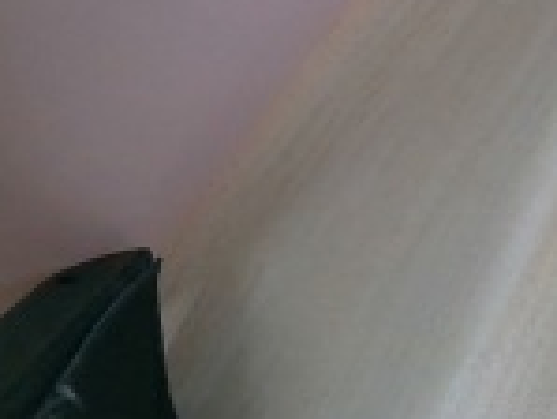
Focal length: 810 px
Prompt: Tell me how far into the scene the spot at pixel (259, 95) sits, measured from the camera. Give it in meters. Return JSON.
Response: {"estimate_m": 0.130}

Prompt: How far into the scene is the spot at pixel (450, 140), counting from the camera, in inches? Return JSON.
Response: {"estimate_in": 5.0}

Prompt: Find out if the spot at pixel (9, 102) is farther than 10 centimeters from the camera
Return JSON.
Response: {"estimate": false}

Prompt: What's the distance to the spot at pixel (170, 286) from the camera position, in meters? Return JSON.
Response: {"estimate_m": 0.122}

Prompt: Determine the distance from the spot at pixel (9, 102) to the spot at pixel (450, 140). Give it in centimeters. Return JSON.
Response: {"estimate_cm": 6.8}

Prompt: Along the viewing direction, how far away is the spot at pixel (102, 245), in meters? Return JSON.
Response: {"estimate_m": 0.097}

